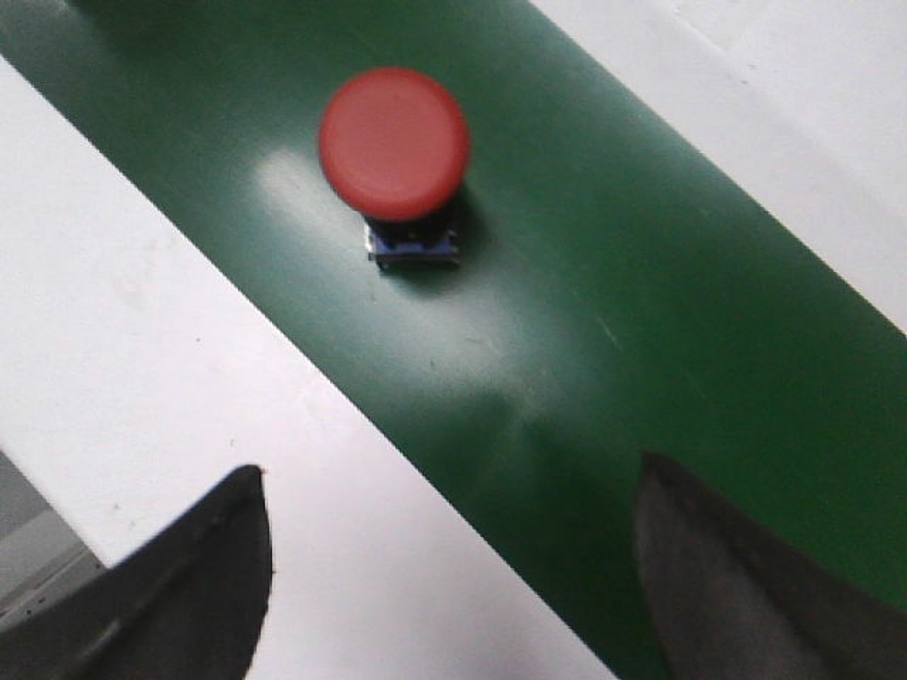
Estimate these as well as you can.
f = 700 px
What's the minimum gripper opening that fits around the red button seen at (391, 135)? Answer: 1.5 inches
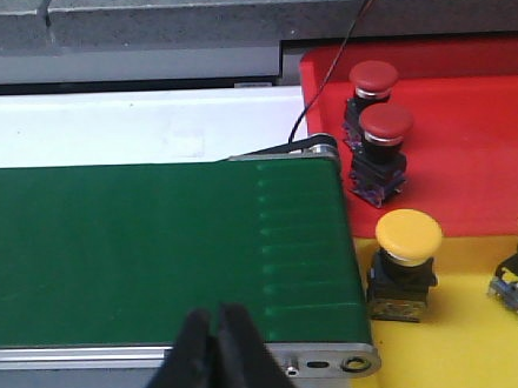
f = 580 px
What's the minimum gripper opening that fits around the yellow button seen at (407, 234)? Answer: 1.4 inches
